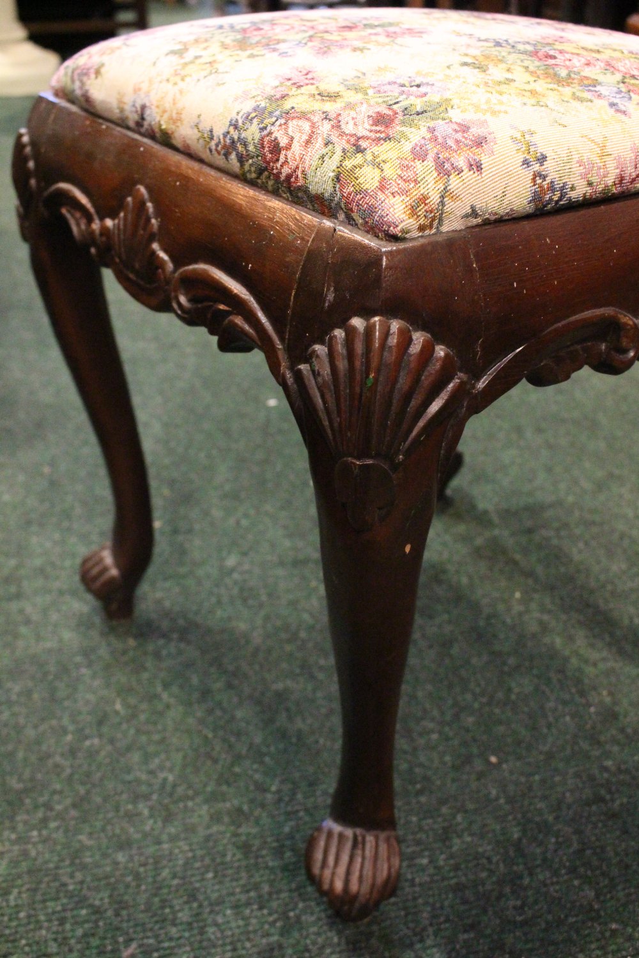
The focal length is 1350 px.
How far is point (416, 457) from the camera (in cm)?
69.4
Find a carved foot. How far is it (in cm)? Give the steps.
Pixel: (353, 867)
Edge pixels: (317, 829), (383, 900)
Size in the image = √((383 - 317)² + (900 - 829)²) = 97 px
Physical size ≈ 6.3 cm
Depth = focal length × physical size / size in the image = 1350 × 6.3 / 97 = 87.7 cm
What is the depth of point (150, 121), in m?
0.81
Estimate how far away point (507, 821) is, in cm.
95.3
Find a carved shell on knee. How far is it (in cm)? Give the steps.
Pixel: (376, 404)
Edge pixels: (353, 525), (393, 320)
Size in the image = √((393 - 353)² + (525 - 320)²) = 209 px
Physical size ≈ 10.5 cm
Depth = focal length × physical size / size in the image = 1350 × 10.5 / 209 = 67.8 cm
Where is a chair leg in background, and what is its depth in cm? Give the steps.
Pixel: (103, 408)
Edge pixels: (61, 218), (130, 615)
Size in the image = √((130 - 61)² + (615 - 218)²) = 403 px
Physical size ≈ 30.8 cm
Depth = focal length × physical size / size in the image = 1350 × 30.8 / 403 = 103.2 cm
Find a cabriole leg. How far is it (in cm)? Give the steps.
Pixel: (374, 565)
Edge pixels: (354, 919), (388, 321)
Size in the image = √((388 - 354)² + (919 - 321)²) = 599 px
Physical size ≈ 31.9 cm
Depth = focal length × physical size / size in the image = 1350 × 31.9 / 599 = 71.9 cm
